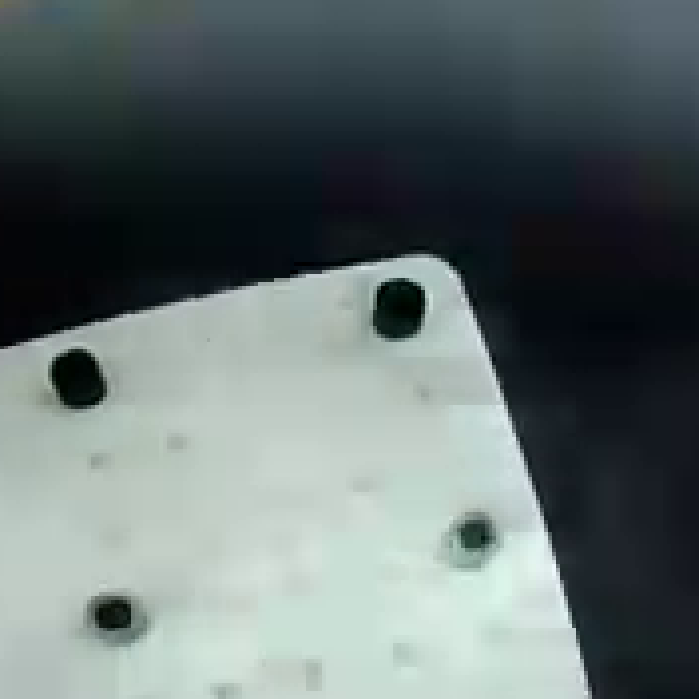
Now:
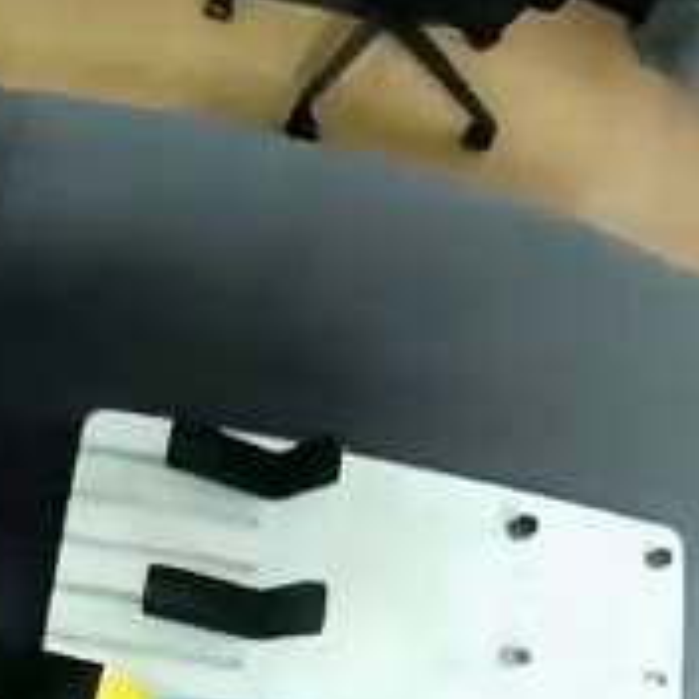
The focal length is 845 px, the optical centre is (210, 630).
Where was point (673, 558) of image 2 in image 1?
[433, 297]
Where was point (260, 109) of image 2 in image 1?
hidden
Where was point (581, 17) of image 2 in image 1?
out of view
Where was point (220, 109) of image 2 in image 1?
hidden
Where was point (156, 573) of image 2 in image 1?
out of view
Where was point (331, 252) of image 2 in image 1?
out of view
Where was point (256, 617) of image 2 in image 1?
out of view
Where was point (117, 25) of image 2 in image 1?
out of view
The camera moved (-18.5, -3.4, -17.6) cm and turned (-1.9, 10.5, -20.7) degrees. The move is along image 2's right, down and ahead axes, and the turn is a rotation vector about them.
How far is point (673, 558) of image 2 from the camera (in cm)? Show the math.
Same point in image 1: (433, 297)
Lens distortion: too large to triangulate
Depth ≈ 37.3 cm
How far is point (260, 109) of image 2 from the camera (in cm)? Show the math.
Same point in image 1: hidden, so can't triangulate
Depth ≈ 126.8 cm
